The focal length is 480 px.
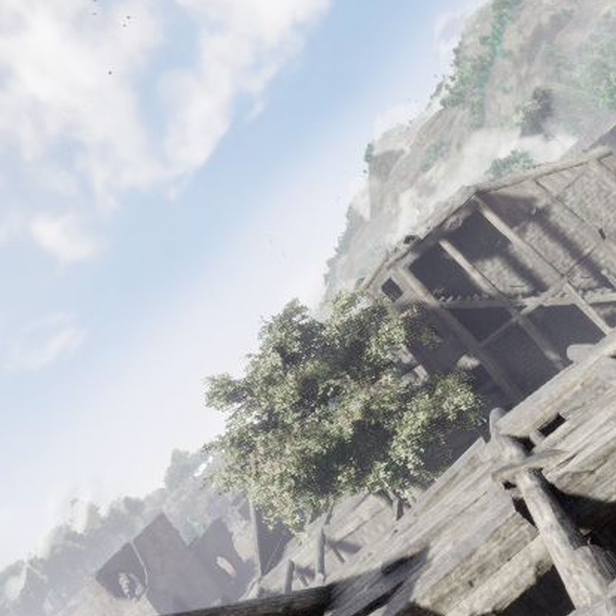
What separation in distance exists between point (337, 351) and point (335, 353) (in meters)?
1.17

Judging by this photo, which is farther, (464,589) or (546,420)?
(546,420)

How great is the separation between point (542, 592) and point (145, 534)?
43616 mm

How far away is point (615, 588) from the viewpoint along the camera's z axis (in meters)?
4.39

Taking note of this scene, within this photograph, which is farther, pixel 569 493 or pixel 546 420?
pixel 546 420

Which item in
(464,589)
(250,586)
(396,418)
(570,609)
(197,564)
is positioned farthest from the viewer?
(197,564)

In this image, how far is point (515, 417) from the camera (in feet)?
29.0

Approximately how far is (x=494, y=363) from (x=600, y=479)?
1587 centimetres

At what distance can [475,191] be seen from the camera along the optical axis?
20787 mm

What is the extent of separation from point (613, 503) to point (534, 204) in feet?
62.6

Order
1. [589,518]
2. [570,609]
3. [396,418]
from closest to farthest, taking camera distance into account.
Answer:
[589,518], [570,609], [396,418]

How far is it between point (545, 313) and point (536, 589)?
16.0m

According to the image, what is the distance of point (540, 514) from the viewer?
6.02 m

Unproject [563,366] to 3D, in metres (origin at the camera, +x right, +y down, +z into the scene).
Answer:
(10.95, 2.40, 20.70)

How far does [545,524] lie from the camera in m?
5.80

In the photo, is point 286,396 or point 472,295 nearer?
point 286,396

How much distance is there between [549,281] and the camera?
74.1 feet

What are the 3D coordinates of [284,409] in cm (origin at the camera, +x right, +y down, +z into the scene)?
(-88, 386, 1902)

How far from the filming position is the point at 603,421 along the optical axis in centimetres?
698

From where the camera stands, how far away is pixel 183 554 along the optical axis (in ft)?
154

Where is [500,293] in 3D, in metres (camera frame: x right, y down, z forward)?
(8.57, -0.73, 21.14)

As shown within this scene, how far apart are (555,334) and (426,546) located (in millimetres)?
17826

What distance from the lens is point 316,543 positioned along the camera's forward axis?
81.5 feet
